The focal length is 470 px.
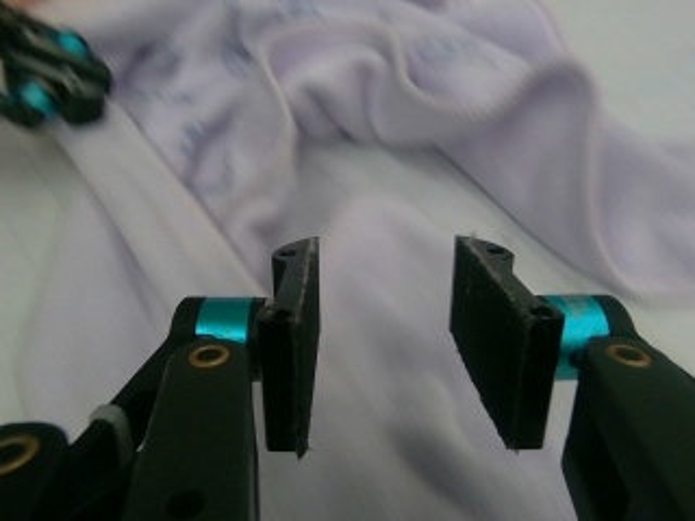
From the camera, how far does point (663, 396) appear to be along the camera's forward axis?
0.06 metres

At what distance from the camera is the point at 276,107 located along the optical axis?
7.67 inches

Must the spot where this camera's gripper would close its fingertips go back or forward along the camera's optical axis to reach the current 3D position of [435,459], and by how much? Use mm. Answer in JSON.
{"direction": "forward", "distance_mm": 25}

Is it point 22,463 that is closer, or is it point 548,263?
point 22,463

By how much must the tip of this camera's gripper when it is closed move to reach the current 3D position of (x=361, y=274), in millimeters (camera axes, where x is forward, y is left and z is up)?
(57, 2, 3)

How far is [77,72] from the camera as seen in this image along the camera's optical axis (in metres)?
0.20

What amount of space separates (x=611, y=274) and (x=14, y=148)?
0.907 feet

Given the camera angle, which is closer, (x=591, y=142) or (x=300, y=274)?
(x=300, y=274)

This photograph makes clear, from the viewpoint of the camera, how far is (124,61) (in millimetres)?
235

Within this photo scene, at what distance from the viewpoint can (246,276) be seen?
170mm

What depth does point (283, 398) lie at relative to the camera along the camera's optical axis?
7.7cm

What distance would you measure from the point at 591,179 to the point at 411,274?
7.0 centimetres

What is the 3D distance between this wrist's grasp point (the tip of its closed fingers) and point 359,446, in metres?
0.06

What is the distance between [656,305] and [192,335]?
14.7 cm

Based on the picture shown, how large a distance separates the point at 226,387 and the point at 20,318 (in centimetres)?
16.3

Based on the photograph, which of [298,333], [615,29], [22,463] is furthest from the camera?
[615,29]

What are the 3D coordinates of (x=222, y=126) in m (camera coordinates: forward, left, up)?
(0.210, 0.056, 0.060)

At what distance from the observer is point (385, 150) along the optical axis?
200mm

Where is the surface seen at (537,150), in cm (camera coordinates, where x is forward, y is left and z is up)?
(17.5, -7.0, 4.0)

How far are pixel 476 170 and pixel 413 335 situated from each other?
0.07 m

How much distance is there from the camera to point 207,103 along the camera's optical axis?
0.22 m

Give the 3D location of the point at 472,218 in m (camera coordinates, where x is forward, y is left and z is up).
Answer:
(0.183, -0.048, 0.016)

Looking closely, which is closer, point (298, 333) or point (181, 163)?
point (298, 333)

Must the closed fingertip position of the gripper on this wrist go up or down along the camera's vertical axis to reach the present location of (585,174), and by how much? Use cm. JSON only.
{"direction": "up", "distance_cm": 3.8}

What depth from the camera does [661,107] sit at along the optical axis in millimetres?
192

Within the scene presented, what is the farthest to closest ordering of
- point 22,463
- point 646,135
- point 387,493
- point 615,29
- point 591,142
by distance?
1. point 615,29
2. point 646,135
3. point 591,142
4. point 387,493
5. point 22,463
